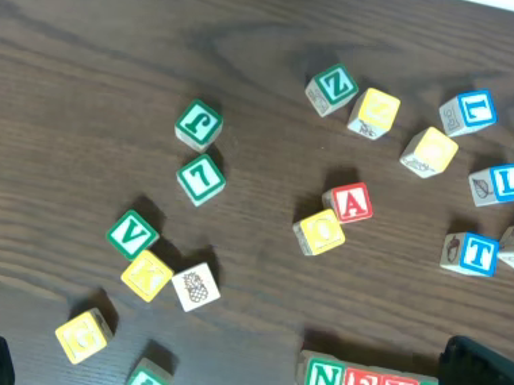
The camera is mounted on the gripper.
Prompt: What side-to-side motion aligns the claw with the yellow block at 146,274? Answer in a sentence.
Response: That's 2.3 in to the left.

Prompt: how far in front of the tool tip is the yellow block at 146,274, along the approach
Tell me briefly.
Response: 8.4 in more.

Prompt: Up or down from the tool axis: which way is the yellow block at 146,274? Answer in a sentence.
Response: Shift down.

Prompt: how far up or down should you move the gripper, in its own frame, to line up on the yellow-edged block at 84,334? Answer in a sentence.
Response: Go 6.4 in down.

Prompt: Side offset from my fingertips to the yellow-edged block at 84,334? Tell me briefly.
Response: Looks like 4.1 in to the left.

